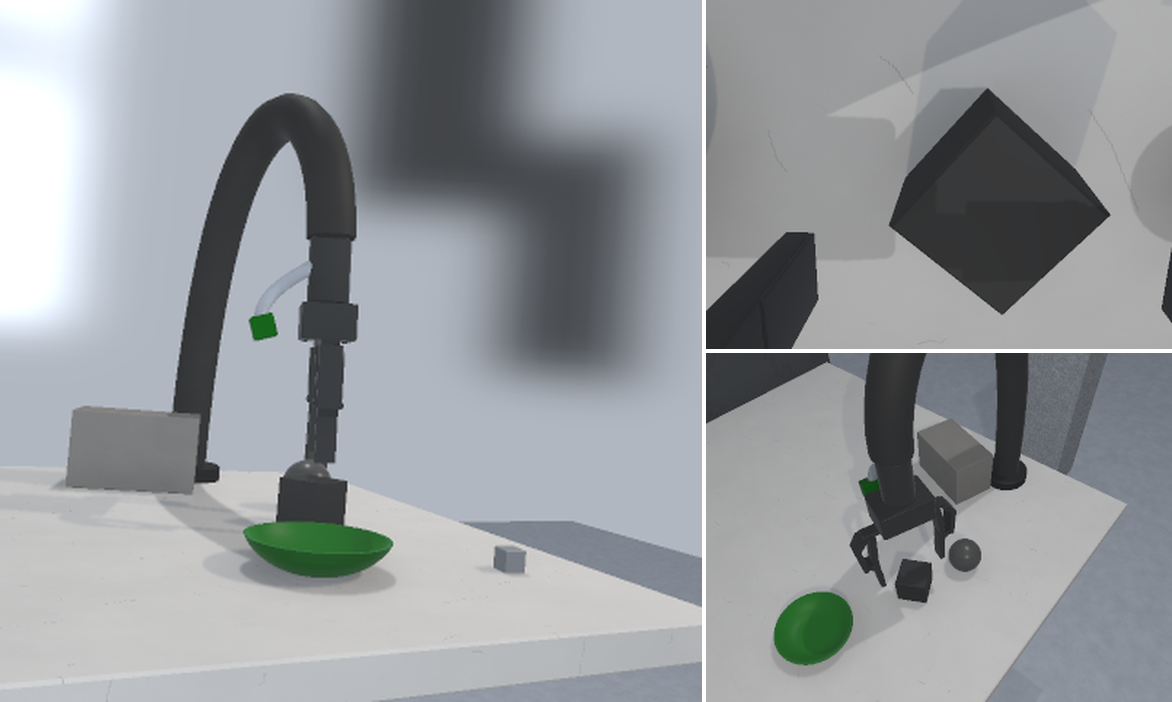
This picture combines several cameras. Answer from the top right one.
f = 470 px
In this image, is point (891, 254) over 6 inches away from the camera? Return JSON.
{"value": true}
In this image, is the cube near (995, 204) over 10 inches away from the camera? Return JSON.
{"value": false}
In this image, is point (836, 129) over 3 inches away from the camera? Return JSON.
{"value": true}
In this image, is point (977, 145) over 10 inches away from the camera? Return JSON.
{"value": false}
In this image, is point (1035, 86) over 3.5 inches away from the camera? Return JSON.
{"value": true}
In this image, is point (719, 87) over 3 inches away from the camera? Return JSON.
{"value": true}
